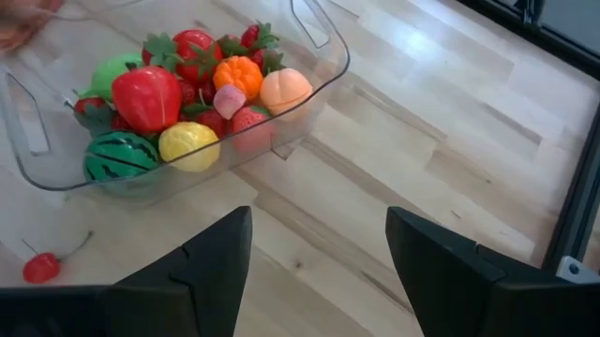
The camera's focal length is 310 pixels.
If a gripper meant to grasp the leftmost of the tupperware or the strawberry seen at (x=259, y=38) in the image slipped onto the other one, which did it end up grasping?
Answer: the strawberry
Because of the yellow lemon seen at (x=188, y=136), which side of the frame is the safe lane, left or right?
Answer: right
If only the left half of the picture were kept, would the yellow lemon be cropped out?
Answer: no
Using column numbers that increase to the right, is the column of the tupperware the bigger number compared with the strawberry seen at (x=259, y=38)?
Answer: no
